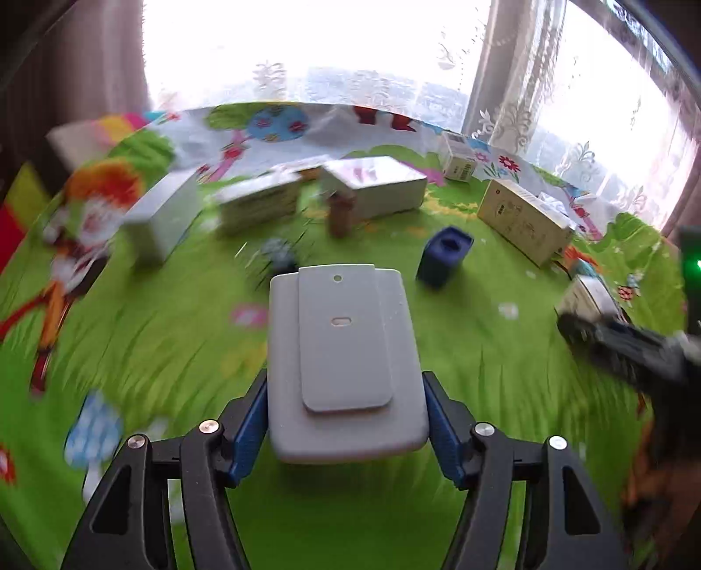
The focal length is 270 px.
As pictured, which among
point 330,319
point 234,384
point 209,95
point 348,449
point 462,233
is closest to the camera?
point 348,449

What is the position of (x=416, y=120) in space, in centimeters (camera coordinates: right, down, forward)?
(11.9, -30.4, 36.9)

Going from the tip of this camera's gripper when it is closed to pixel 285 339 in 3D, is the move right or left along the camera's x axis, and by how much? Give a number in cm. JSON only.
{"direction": "left", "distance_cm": 2.3}

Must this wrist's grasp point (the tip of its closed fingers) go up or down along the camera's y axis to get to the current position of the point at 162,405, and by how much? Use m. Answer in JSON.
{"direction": "down", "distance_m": 0.020}

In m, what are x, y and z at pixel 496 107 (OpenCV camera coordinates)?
(0.278, -0.358, 0.342)

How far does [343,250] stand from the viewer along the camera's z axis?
8.07 inches

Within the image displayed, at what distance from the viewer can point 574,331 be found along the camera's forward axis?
0.162 m

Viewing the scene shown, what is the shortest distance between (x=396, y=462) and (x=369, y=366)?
5.7 cm

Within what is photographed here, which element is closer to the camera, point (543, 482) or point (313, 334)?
point (543, 482)

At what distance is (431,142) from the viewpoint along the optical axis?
36.2 centimetres

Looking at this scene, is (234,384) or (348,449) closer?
(348,449)

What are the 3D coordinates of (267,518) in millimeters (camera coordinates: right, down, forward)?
(-34, 94, 86)

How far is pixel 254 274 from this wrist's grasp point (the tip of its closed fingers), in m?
0.096

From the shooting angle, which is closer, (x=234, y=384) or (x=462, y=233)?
(x=234, y=384)

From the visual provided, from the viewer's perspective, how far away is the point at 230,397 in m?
0.121

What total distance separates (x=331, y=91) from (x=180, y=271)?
0.388 meters

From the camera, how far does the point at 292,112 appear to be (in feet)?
1.159

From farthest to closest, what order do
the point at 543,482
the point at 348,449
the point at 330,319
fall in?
1. the point at 330,319
2. the point at 348,449
3. the point at 543,482

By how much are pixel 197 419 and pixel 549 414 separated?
0.207 metres

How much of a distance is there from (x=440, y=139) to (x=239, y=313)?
0.375 metres

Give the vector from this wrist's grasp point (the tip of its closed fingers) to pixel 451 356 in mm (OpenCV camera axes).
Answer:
(63, -2, 21)

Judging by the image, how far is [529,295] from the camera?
199 millimetres

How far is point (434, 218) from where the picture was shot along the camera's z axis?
0.257 m

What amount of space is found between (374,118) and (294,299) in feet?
1.291

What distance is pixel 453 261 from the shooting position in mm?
171

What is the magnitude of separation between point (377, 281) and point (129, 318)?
165mm

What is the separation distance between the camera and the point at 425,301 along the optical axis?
179 mm
